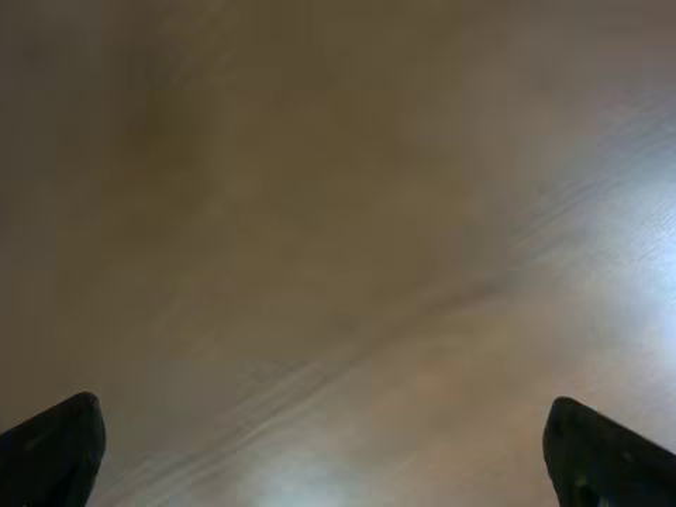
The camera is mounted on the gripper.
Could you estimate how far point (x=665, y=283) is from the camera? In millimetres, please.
It's 214 millimetres away.
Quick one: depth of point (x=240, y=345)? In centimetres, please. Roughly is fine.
The camera is 23 centimetres from point (x=240, y=345).
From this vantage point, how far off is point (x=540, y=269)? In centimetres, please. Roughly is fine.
21 centimetres or so.
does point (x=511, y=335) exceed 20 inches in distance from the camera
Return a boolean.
false
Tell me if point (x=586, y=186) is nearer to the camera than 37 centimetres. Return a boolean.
true
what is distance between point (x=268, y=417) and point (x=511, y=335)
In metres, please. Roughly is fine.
roughly 0.13 metres
